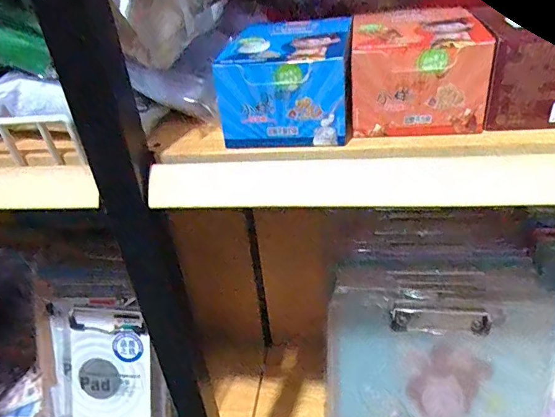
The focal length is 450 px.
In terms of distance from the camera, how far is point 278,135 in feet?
0.95

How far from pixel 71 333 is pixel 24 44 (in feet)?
1.14

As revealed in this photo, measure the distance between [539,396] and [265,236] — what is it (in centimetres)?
39.4

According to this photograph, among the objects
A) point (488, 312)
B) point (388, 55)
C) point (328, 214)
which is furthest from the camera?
point (328, 214)

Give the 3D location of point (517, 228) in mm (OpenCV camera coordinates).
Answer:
(278, 24, 525)

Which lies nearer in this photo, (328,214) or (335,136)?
(335,136)

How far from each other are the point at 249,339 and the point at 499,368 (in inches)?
16.40

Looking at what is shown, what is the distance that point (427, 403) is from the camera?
0.49 metres

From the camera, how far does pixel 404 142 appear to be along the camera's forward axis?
287 millimetres

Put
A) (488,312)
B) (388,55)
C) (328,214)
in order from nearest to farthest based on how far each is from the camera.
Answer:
1. (388,55)
2. (488,312)
3. (328,214)

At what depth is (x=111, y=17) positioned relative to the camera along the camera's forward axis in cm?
25.8

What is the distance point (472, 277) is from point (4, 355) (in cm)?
68.3

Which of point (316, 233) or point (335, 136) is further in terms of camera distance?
point (316, 233)

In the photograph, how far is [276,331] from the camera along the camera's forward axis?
76.8 cm

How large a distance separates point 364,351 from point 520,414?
0.583 ft

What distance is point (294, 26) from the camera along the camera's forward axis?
1.063 feet

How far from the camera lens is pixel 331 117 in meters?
0.28

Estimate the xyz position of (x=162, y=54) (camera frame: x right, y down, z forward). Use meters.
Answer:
(-0.076, -0.101, 0.299)

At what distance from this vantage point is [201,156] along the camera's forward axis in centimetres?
30.8

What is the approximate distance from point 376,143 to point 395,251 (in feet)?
0.91

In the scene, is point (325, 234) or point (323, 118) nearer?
point (323, 118)

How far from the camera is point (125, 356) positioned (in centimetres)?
54.1

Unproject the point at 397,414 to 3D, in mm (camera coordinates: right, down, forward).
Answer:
(133, 229, 498)
